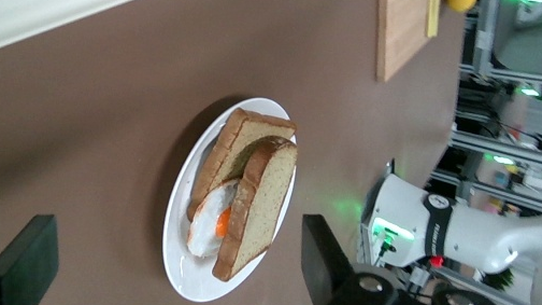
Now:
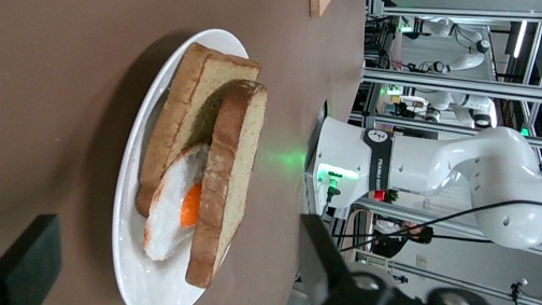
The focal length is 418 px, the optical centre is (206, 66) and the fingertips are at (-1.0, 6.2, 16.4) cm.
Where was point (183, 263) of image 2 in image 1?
[214, 262]
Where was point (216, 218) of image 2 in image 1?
[238, 233]
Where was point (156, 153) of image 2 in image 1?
[203, 180]
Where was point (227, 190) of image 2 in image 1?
[248, 214]
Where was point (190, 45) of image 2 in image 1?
[235, 109]
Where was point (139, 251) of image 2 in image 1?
[184, 246]
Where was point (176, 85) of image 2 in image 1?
[222, 135]
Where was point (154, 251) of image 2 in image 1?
[194, 248]
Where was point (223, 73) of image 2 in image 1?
[259, 131]
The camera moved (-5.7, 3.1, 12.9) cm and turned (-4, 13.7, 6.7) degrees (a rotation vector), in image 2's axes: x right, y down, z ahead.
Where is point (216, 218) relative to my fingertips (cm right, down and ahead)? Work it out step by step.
Same point in image 1: (238, 233)
Lens distortion: small
Corrected for the turn = (238, 233) rotated by (4, -13.7, -6.7) degrees = (155, 202)
Parallax in x = 155 - 216 = -61 px
Pixels from centre = 155 - 206 = -51 px
Depth = (focal length × move right - pixels from centre × move ahead) / parallax = (418 × (-5.7) - (-51) × 12.9) / (-61) = (-2382.6 - (-657.9)) / (-61) = -1724.7 / (-61) = 28.3 cm
Right of the camera = (x - centre x) × depth / focal length = (216 - 206) × 28.3 / 418 = 0.7 cm
Down from the camera = (y - centre y) × depth / focal length = (218 - 66) × 28.3 / 418 = 10.3 cm
From the fingertips = (right, down, depth) - fingertips = (0.7, 10.3, 28.3) - (-1.0, 6.2, 16.4) = (1.7, 4.1, 11.9) cm
If I closed now, would that point be between the fingertips? no
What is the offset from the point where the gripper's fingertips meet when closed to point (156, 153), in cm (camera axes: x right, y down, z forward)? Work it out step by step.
Same point in image 1: (203, 180)
Lens distortion: small
Corrected for the turn = (203, 180) rotated by (4, -13.7, -6.7) degrees = (114, 157)
Parallax in x = 114 - 156 = -42 px
Pixels from centre = 114 - 206 = -92 px
Depth = (focal length × move right - pixels from centre × move ahead) / parallax = (418 × (-5.7) - (-92) × 12.9) / (-42) = (-2382.6 - (-1186.8)) / (-42) = -1195.8 / (-42) = 28.5 cm
Right of the camera = (x - centre x) × depth / focal length = (156 - 206) × 28.5 / 418 = -3.4 cm
Down from the camera = (y - centre y) × depth / focal length = (153 - 66) × 28.5 / 418 = 5.9 cm
From the fingertips = (right, down, depth) - fingertips = (-3.4, 5.9, 28.5) - (-1.0, 6.2, 16.4) = (-2.4, -0.3, 12.1) cm
If I closed now, would that point be between the fingertips? no
